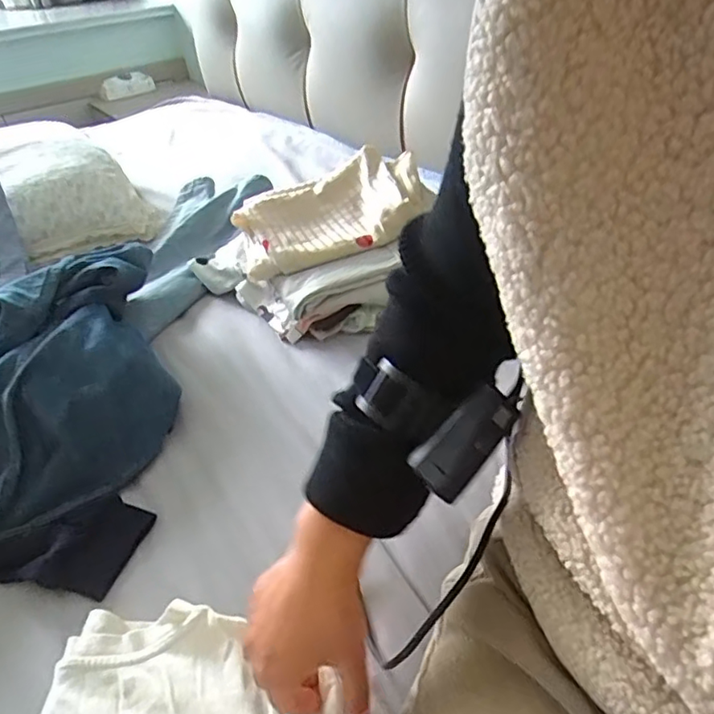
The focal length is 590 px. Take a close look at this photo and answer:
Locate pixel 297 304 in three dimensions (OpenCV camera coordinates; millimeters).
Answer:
(-76, -67, 759)

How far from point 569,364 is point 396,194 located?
64.7 centimetres

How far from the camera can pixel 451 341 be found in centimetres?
38.5

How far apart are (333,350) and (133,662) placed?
415 millimetres

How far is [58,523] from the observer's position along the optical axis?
0.559 metres

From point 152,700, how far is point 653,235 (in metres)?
0.438

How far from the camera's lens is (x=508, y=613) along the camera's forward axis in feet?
1.193

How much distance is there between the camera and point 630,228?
18.1 cm

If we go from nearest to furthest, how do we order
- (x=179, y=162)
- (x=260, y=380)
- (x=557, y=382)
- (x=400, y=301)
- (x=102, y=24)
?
1. (x=557, y=382)
2. (x=400, y=301)
3. (x=260, y=380)
4. (x=179, y=162)
5. (x=102, y=24)

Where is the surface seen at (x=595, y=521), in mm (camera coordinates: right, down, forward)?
(77, 53, 191)

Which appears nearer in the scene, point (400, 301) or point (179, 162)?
point (400, 301)

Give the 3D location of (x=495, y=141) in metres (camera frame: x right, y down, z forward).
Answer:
(0.045, -0.069, 0.191)

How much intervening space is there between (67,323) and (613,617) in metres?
0.610

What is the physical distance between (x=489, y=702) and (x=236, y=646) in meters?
0.203

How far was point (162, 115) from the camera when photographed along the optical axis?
1.651 m

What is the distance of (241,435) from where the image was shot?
0.650 metres

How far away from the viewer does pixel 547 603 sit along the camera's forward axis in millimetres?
324

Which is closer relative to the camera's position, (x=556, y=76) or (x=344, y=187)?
(x=556, y=76)

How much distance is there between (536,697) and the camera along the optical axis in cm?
31.8

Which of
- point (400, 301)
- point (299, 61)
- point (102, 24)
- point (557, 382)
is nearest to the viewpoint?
point (557, 382)

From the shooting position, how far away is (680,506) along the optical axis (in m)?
0.177

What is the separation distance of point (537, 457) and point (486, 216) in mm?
176

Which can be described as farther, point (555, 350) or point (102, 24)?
point (102, 24)
